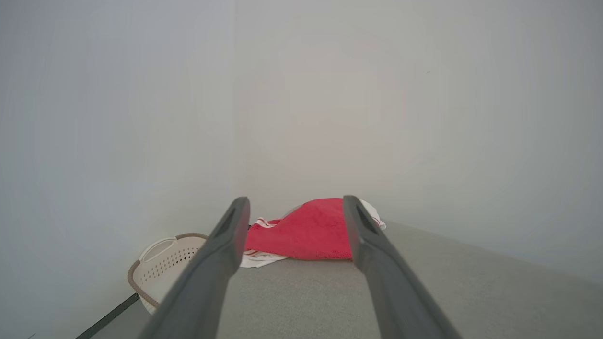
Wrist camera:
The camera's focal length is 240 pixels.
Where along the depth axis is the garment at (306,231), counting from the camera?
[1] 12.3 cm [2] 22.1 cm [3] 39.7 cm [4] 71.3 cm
3

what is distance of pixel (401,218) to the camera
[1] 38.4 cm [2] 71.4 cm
2

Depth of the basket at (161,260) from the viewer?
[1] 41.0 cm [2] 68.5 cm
2

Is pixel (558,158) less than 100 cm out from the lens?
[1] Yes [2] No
1

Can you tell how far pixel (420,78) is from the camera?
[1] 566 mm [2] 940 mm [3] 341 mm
1

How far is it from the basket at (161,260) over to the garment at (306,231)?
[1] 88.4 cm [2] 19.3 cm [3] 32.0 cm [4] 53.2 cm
4

